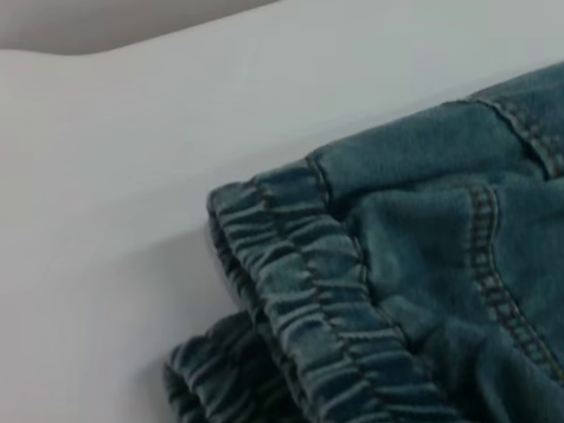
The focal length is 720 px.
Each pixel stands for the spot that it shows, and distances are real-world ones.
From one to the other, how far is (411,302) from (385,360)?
0.117 ft

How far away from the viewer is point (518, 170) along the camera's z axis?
0.277 meters

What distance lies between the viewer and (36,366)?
24.9 cm

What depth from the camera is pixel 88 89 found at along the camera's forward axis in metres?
0.335

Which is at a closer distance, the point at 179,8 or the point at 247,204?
the point at 247,204

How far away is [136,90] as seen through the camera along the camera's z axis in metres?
0.335

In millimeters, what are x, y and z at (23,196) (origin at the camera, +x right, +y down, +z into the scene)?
(-108, -6, 298)

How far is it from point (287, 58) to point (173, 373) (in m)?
0.175

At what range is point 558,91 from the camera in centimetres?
28.9

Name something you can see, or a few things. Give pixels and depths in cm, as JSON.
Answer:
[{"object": "table", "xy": [61, 222], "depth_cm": 29.0}]

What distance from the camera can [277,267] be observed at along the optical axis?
0.772ft

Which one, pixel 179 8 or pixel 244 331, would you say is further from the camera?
pixel 179 8

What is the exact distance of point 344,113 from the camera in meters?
0.326

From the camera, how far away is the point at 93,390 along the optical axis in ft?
0.803

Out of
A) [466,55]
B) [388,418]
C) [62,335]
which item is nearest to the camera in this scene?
[388,418]

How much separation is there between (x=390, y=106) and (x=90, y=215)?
5.55 inches

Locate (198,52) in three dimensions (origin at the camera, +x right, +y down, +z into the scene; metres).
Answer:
(-0.041, -0.078, 0.351)

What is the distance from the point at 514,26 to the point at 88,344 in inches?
9.91
